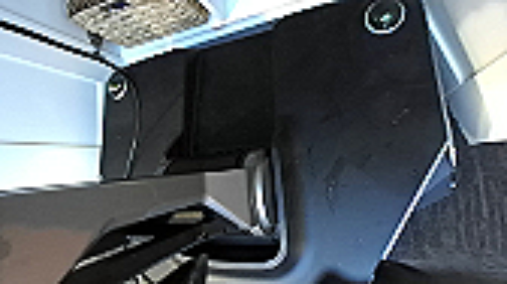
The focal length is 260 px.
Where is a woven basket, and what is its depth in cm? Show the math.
Location: (131, 22)
Opposite edges: (79, 24), (197, 24)
Span in the image = 197 − 79 = 118 px
Actual span ≈ 30.3 cm
Depth = focal length × actual span ÷ span in the image = 260 × 30.3 ÷ 118 = 66.8 cm
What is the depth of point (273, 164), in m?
0.386
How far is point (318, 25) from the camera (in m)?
0.433
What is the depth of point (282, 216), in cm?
37.7
